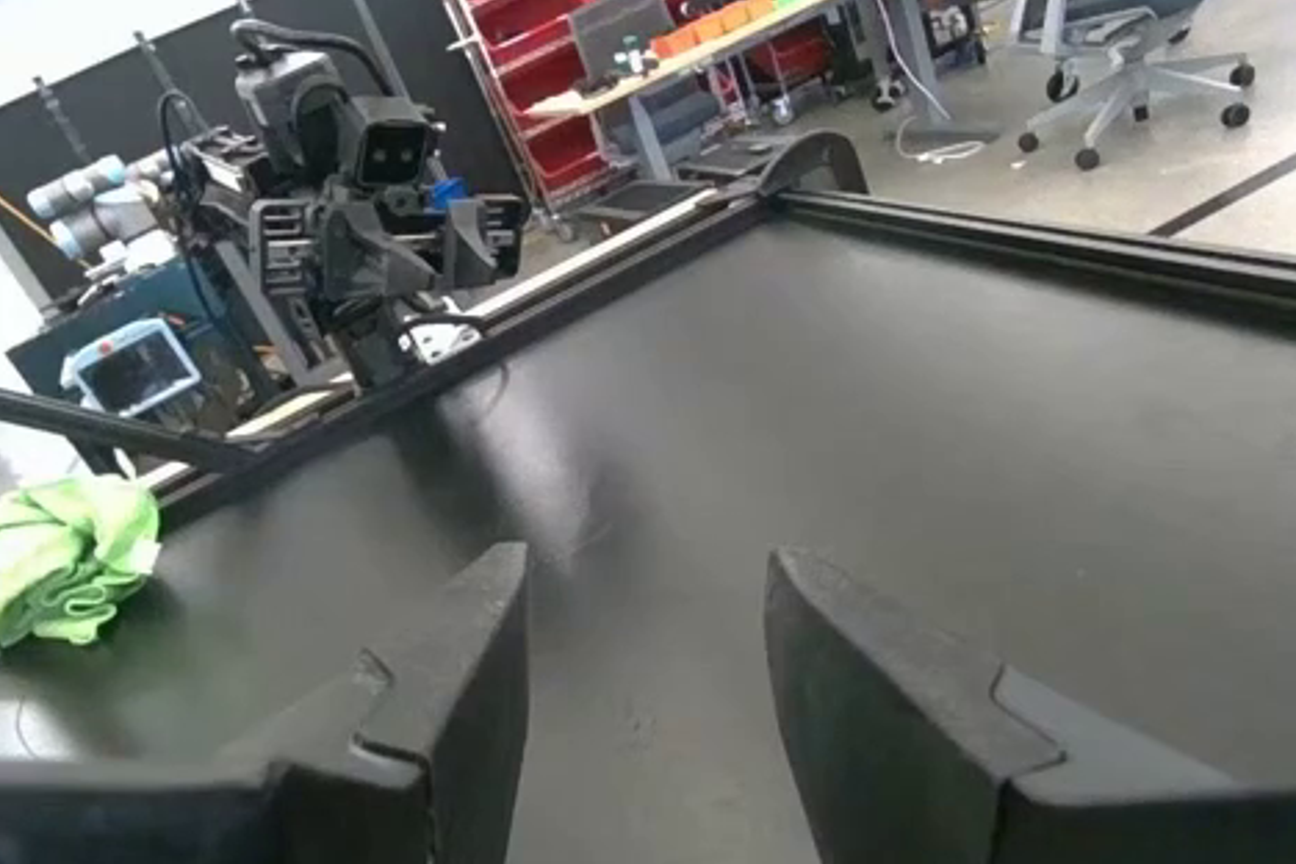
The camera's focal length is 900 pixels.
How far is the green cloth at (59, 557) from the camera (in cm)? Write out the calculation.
Physical size: about 11.2 cm
Edge pixels: (56, 484), (64, 639)
Apparent size = sqrt((64 - 56)^2 + (639 - 484)^2) = 155 px
Distance from the camera = focal length * physical size / apparent size = 900 * 11.2 / 155 = 65.0 cm
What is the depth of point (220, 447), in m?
0.74
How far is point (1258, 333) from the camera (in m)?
0.39
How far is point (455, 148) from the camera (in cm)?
382.8
